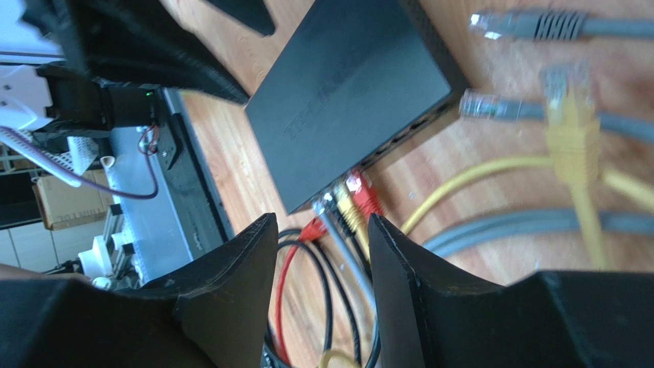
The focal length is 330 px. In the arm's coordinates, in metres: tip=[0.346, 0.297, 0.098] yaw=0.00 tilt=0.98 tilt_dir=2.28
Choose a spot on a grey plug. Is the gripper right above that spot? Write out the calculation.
Grey plug: at (320, 206)
Going straight down, the gripper lands at: (412, 191)
Error right in the image ~ -0.067 m
Error up in the image ~ -0.018 m
Image right, in the arm's axes = (cos(yaw), sin(yaw)) = (cos(0.00), sin(0.00)) = (1.000, 0.000)
Image up, in the arm's axes = (-sin(yaw), cos(yaw)) = (0.000, 1.000)
Move = error right * image right + error up * image up = -0.067 * (1.000, 0.000) + (-0.018) * (0.000, 1.000) = (-0.067, -0.018) m
New position = tip + move = (0.346, 0.297) + (-0.067, -0.018) = (0.279, 0.279) m
Distance to move = sqrt((-0.067)**2 + (-0.018)**2) = 0.069 m
Lined up (within 0.02 m)? 0.069 >= 0.02, so no
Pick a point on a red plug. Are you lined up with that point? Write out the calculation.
Red plug: at (362, 188)
Going straight down, the gripper lands at: (412, 191)
Error right in the image ~ -0.026 m
Error up in the image ~ 0.001 m
Image right, in the arm's axes = (cos(yaw), sin(yaw)) = (cos(0.00), sin(0.00)) = (1.000, 0.000)
Image up, in the arm's axes = (-sin(yaw), cos(yaw)) = (0.000, 1.000)
Move = error right * image right + error up * image up = -0.026 * (1.000, 0.000) + 0.001 * (0.000, 1.000) = (-0.026, 0.001) m
New position = tip + move = (0.346, 0.297) + (-0.026, 0.001) = (0.320, 0.298) m
Distance to move = sqrt((-0.026)**2 + 0.001**2) = 0.026 m
Lined up (within 0.02 m)? 0.026 >= 0.02, so no
